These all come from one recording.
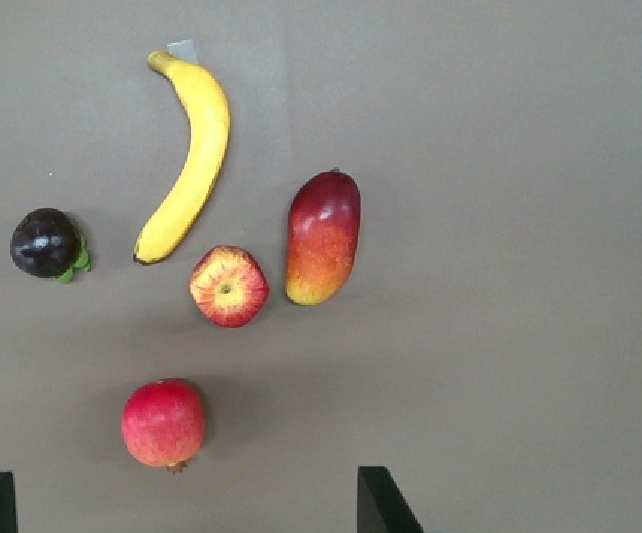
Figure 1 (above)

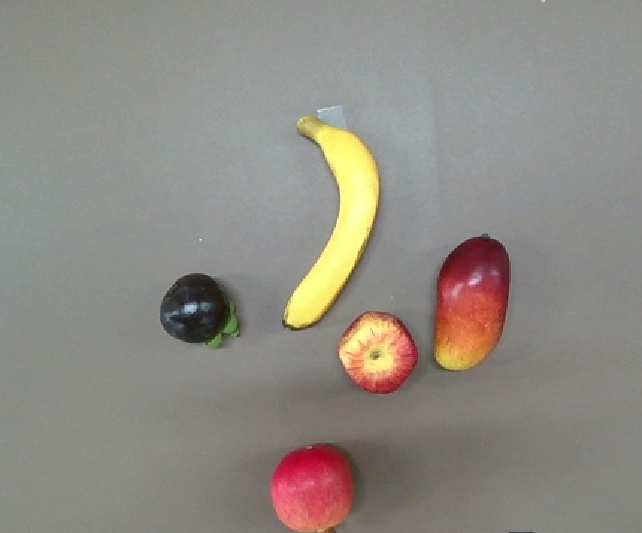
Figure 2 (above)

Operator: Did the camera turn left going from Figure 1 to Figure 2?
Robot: yes
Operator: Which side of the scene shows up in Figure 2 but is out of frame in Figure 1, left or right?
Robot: left
